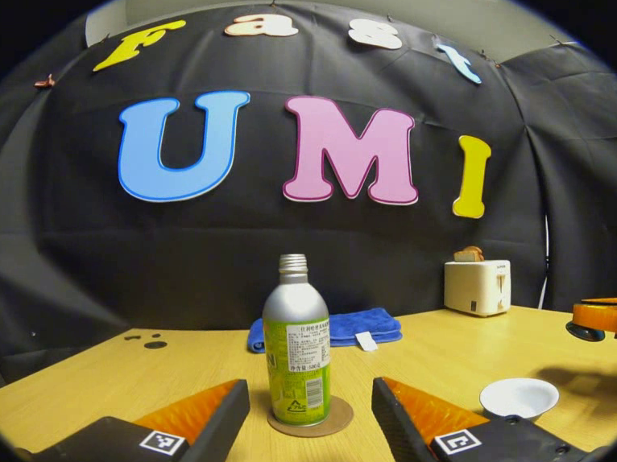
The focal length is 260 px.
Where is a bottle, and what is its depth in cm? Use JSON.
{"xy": [295, 315], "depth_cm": 22.0}
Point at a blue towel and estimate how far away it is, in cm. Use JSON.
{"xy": [373, 321], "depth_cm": 59.2}
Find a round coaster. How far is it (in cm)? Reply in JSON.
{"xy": [341, 411], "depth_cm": 25.8}
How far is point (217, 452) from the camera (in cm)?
7.9
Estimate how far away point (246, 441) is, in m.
0.20
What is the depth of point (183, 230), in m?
0.53
